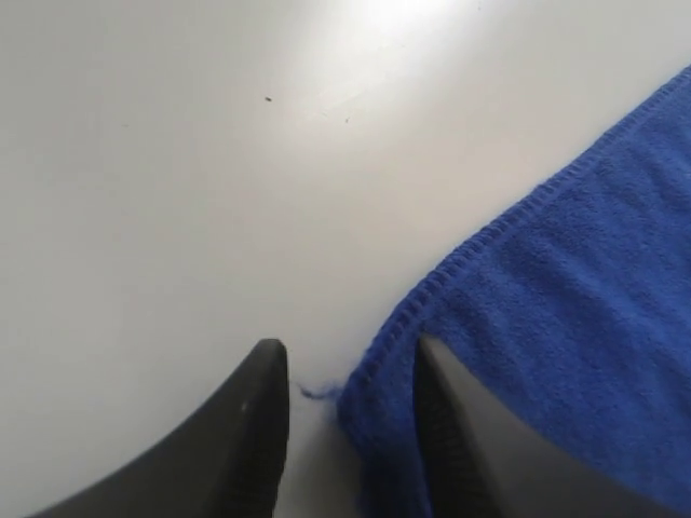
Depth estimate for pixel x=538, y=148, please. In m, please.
The depth of pixel x=538, y=148 is 0.209 m.

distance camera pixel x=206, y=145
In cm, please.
The camera is separated from pixel x=206, y=145 by 15.9 cm.

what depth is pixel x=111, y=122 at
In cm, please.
Pixel x=111, y=122 appears at a camera distance of 15.3 cm.

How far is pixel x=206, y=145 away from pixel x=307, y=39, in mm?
From pixel x=206, y=145 to pixel x=307, y=39 it is 60 mm.

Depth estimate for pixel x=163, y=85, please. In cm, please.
Relative to the camera, pixel x=163, y=85 sits at a depth of 16.3 cm.

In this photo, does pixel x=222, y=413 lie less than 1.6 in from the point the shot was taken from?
no

